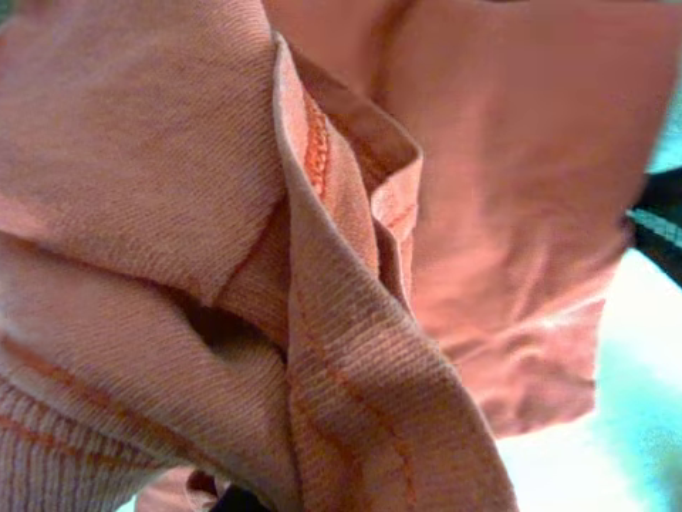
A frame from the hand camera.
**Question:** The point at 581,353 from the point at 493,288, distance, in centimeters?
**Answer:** 7.7 centimeters

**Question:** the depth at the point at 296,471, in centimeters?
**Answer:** 7.1 centimeters

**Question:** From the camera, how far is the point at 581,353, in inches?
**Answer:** 10.3 inches

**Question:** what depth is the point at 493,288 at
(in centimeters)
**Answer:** 23.1 centimeters

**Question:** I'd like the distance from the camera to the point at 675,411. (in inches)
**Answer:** 12.9 inches

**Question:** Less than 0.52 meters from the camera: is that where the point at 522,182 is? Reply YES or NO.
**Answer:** YES

